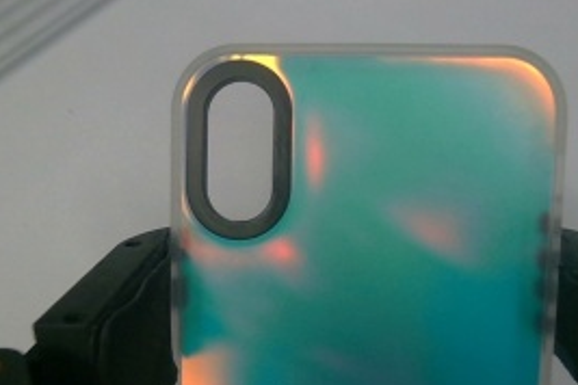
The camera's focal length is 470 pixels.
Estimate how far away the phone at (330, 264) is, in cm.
8.1
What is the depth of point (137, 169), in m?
0.167
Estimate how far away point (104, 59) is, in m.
0.185
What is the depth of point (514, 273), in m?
0.079
